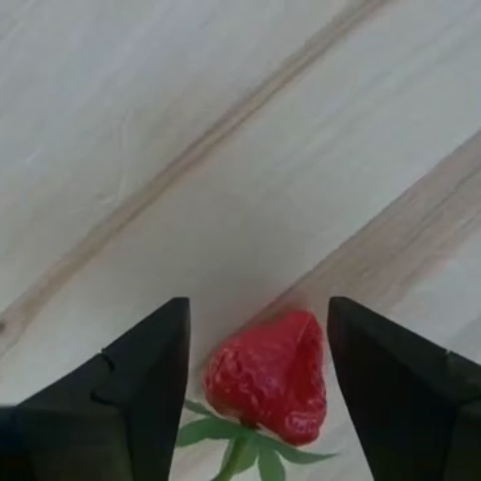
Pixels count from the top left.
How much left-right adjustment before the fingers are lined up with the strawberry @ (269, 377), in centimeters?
0.1 cm to the right

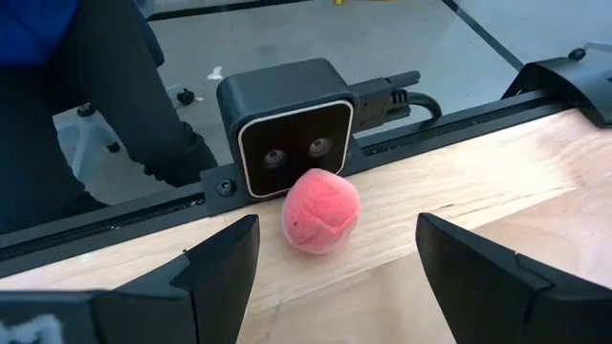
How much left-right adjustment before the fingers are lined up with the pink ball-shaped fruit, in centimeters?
0.5 cm to the left

